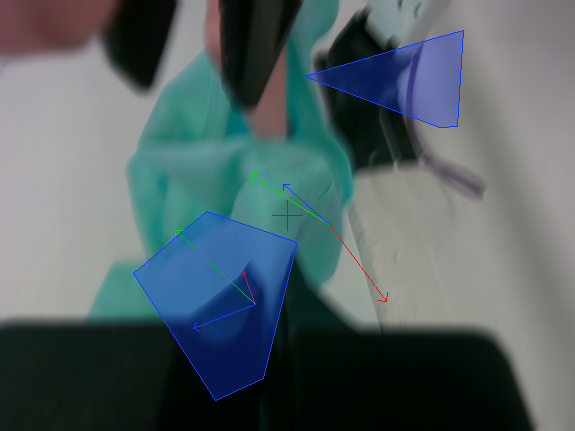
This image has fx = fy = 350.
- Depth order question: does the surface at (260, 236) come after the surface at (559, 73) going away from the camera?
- No
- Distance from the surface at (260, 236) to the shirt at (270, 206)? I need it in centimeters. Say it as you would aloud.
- One centimetre
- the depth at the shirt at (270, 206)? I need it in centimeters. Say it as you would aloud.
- Twelve centimetres
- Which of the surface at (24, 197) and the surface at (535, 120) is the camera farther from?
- The surface at (535, 120)
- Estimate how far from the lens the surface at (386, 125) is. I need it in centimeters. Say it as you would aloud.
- Fifty-two centimetres
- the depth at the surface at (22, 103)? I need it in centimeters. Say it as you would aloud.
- Forty-eight centimetres
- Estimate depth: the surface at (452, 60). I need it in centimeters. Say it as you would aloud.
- Fifty-seven centimetres
